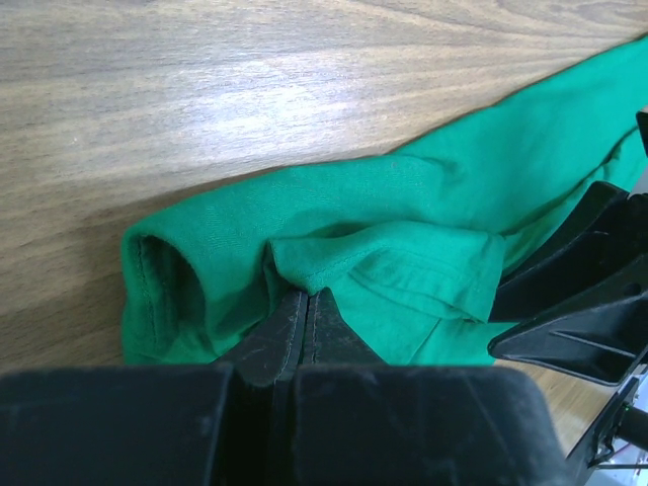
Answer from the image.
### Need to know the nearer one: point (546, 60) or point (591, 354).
The nearer to the camera, of point (546, 60) and point (591, 354), is point (591, 354).

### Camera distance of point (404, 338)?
Looking through the camera, point (404, 338) is about 0.232 m away.

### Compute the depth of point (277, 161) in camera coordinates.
Relative to the camera, point (277, 161) sits at a depth of 0.160 m.

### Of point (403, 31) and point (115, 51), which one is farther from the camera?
Depth comparison of point (115, 51) and point (403, 31): the farther is point (403, 31).

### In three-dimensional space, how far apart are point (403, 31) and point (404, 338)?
Taking depth into account, point (403, 31) and point (404, 338) are 0.162 m apart.

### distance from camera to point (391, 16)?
Point (391, 16) appears at a camera distance of 0.180 m.

